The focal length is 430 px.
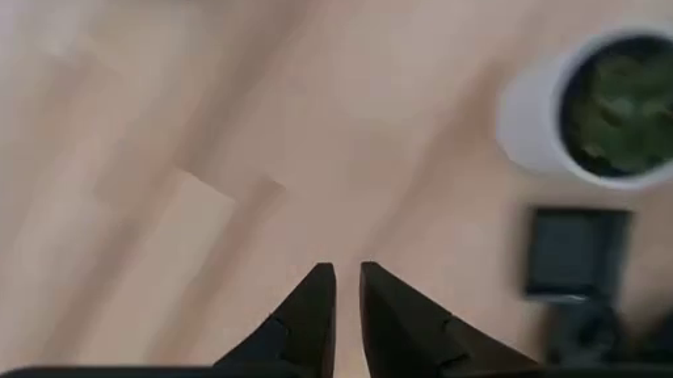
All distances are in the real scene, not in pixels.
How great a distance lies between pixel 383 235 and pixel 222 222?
11.0 cm

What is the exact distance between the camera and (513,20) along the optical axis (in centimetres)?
27.2

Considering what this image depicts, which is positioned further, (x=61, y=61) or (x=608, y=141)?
(x=61, y=61)

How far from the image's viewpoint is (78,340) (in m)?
0.29

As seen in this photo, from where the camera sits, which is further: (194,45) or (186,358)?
(186,358)

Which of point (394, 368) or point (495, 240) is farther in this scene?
point (495, 240)

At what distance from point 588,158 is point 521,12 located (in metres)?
0.11

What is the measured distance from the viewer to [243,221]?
0.934ft

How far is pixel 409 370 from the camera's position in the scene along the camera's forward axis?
68 millimetres

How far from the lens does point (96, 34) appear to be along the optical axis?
268 millimetres

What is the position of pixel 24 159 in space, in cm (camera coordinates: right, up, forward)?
(-21.4, 2.1, 27.7)

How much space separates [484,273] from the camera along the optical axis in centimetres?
29.1

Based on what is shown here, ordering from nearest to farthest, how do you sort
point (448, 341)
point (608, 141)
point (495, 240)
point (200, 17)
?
1. point (448, 341)
2. point (608, 141)
3. point (200, 17)
4. point (495, 240)

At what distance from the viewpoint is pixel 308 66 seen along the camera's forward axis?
10.74 inches

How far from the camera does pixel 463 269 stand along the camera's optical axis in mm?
291

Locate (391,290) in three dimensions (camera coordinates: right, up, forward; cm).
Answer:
(1.1, -2.1, 8.8)

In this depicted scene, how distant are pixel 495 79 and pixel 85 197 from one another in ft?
0.92

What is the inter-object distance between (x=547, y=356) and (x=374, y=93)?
0.689ft

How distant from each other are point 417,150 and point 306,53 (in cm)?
9.4

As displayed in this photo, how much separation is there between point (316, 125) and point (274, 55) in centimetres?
5.1

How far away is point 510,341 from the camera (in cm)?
29.8

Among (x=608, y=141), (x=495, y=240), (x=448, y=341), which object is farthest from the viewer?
(x=495, y=240)

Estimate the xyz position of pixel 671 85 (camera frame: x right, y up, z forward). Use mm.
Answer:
(143, 44, 192)
